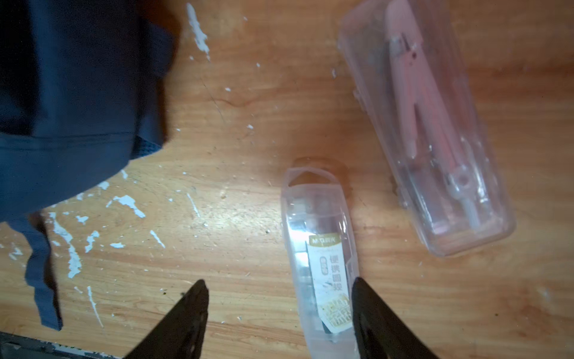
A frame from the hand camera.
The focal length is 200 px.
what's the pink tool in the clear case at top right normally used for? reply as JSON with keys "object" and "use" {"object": "compass", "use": "drawing circles and arcs"}
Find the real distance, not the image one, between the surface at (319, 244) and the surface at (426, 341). Approx. 11.7 cm
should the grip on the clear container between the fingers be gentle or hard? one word Gentle
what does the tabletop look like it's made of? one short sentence It looks like wood.
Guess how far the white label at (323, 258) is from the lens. Approx. 13.2 cm
